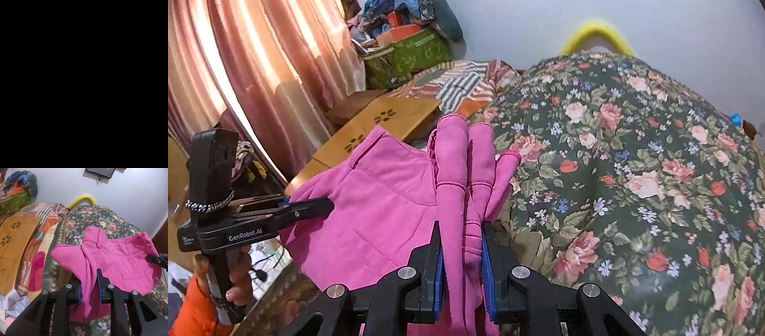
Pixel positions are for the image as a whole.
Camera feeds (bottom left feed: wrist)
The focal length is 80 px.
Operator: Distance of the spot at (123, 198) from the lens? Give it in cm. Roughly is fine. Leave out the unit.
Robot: 105
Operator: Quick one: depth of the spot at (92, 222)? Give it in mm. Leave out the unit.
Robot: 437
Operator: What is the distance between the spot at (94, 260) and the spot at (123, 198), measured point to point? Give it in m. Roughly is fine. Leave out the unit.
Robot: 1.50
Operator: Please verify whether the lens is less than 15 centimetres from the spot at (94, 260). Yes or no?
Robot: Yes
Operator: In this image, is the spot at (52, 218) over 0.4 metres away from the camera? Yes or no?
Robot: Yes
